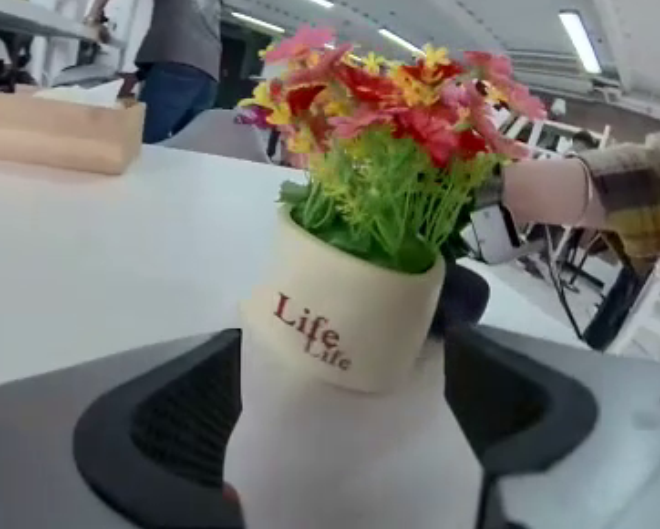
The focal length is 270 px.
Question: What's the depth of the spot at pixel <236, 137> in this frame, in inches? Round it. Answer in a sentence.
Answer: The distance from the camera to the spot at pixel <236, 137> is 41 inches.

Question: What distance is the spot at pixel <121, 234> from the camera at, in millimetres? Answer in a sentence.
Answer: The camera is separated from the spot at pixel <121, 234> by 206 millimetres.

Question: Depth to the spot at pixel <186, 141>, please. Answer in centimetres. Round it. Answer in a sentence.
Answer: The distance from the camera to the spot at pixel <186, 141> is 98 centimetres.

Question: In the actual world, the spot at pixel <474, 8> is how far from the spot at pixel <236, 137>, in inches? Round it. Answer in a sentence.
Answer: A straight line from the spot at pixel <474, 8> to the spot at pixel <236, 137> would be 146 inches long.

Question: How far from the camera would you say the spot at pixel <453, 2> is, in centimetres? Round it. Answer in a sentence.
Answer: The range from the camera to the spot at pixel <453, 2> is 230 centimetres.

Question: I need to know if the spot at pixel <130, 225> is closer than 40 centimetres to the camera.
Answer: yes

